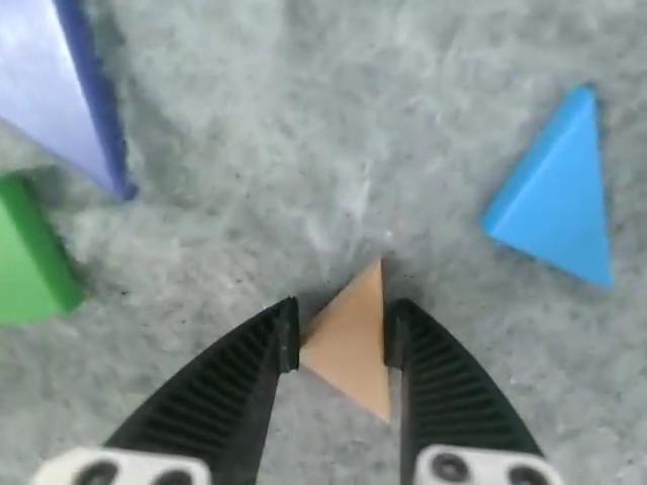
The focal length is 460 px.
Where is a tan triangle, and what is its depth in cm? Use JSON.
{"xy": [348, 349], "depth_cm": 12.6}
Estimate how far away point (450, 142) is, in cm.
10.4
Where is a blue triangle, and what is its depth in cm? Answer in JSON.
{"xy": [560, 198], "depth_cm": 10.6}
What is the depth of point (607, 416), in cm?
14.1
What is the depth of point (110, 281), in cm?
12.2
